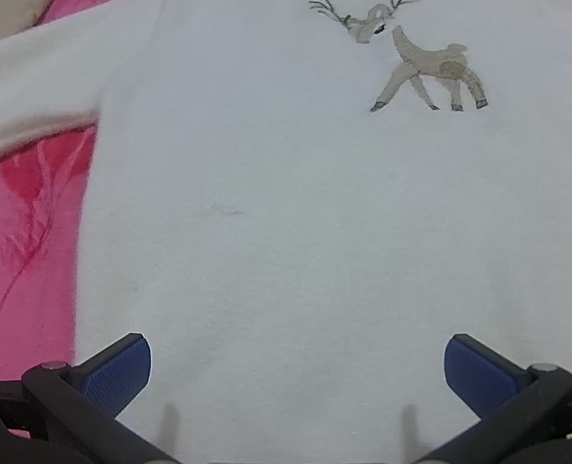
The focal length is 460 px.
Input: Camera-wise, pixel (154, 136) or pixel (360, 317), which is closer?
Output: pixel (360, 317)
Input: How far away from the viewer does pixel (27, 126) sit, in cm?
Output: 33.1
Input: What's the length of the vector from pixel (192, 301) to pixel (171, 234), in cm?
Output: 4.6
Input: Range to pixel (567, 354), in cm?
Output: 21.8
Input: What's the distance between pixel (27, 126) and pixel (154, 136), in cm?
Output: 12.2
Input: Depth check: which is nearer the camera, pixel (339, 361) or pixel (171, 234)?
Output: pixel (339, 361)
